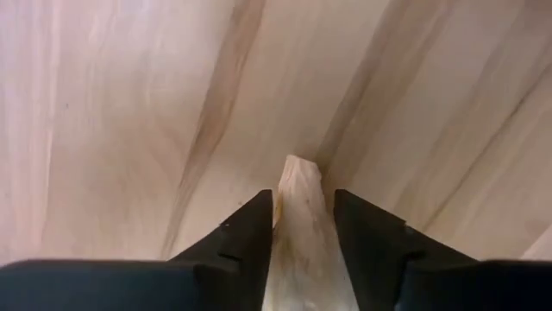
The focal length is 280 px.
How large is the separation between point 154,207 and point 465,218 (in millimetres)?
144

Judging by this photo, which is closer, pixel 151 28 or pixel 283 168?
pixel 151 28

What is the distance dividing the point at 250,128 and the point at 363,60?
47 millimetres

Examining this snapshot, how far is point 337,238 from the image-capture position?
111 mm

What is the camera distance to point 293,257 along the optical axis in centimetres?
10.5

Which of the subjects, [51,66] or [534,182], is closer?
[51,66]

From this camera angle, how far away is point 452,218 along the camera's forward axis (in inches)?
5.31

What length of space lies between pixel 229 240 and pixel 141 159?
0.056 m

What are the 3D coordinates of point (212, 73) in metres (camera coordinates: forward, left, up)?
(0.094, 0.022, 0.028)

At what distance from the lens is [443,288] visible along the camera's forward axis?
4.8 cm

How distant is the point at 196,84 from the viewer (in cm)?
9.4

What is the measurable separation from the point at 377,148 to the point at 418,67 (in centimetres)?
3.3

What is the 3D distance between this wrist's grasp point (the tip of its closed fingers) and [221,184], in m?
0.034

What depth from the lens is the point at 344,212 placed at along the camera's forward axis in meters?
0.098

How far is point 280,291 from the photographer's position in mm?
109

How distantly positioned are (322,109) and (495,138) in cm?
7.9

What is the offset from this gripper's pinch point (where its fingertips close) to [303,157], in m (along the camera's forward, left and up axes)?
(0.001, 0.000, 0.019)

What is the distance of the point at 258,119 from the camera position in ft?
0.335

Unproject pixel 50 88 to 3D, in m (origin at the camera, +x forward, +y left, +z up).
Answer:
(0.089, 0.074, 0.023)

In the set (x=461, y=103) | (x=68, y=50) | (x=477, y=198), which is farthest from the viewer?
(x=477, y=198)

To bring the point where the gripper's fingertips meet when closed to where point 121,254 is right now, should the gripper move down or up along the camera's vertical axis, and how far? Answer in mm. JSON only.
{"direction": "down", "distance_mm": 22}

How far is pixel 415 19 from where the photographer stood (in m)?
0.094

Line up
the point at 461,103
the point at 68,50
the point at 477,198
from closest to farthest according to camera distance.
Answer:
1. the point at 68,50
2. the point at 461,103
3. the point at 477,198

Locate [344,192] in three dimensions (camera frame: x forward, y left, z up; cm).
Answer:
(10.5, -2.5, -1.3)

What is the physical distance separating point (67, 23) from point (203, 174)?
6.3 centimetres

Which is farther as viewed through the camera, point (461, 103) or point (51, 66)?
point (461, 103)

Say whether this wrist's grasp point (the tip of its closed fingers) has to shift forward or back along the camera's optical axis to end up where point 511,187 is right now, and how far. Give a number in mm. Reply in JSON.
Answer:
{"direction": "forward", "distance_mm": 22}
